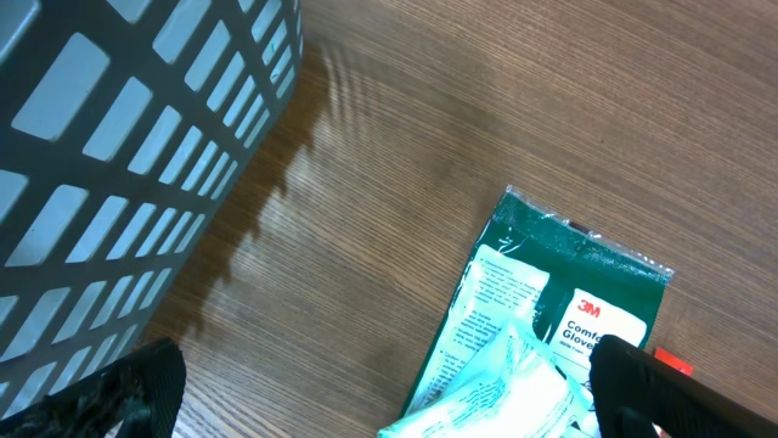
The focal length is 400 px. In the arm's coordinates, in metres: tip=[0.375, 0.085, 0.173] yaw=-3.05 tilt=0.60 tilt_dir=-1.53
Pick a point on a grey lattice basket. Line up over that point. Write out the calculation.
Grey lattice basket: pixel (147, 83)
Spot straight below the gripper: (379, 304)
Offset right in the image ≈ -0.074 m
Offset up in the image ≈ 0.077 m
Image right, in the arm's axes = (cos(yaw), sin(yaw)) = (cos(-3.05), sin(-3.05)) = (-0.996, -0.091)
Image up, in the arm's axes = (-sin(yaw), cos(yaw)) = (0.091, -0.996)
Move = offset right * image right + offset up * image up = -0.074 * (-0.996, -0.091) + 0.077 * (0.091, -0.996) = (0.081, -0.070) m
Target = tip + move = (0.375, 0.085) + (0.081, -0.070) = (0.456, 0.015) m
Distance to move = sqrt(0.081^2 + (-0.070)^2) = 0.107 m
Lined up before moving (within 0.02 m)? 0.107 >= 0.02, so no
